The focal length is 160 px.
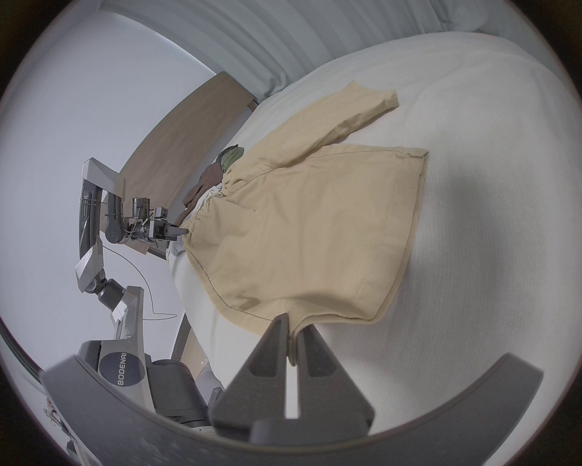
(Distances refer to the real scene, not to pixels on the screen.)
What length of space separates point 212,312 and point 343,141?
34.3cm

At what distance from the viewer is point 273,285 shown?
0.532 ft

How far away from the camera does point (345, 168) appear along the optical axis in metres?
0.17

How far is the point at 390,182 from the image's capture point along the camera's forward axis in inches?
5.19

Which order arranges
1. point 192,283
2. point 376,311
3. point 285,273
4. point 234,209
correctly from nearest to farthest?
point 376,311
point 285,273
point 234,209
point 192,283

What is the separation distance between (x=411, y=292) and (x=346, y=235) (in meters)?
0.07

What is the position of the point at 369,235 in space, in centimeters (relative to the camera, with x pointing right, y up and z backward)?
(6.5, -0.1, -12.0)

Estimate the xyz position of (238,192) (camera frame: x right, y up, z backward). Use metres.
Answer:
(-0.108, 0.088, -0.318)

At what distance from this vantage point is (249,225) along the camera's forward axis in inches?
9.39

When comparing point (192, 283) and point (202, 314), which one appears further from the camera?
point (192, 283)

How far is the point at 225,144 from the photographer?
103.4cm

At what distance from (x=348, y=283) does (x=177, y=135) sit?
4.146 feet

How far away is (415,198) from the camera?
112 mm

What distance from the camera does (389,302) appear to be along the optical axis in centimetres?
9.6

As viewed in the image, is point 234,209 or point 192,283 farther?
point 192,283

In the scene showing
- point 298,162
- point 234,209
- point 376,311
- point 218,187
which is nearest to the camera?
point 376,311

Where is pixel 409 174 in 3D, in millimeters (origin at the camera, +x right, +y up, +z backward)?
(114, 56, -122)

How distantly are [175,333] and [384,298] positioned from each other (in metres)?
1.50

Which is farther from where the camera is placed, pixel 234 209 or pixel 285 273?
pixel 234 209

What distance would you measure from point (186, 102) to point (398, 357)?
4.911 ft

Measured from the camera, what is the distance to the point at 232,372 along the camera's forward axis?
155mm

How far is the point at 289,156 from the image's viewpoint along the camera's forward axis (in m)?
0.24

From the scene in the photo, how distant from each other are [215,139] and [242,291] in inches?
47.20
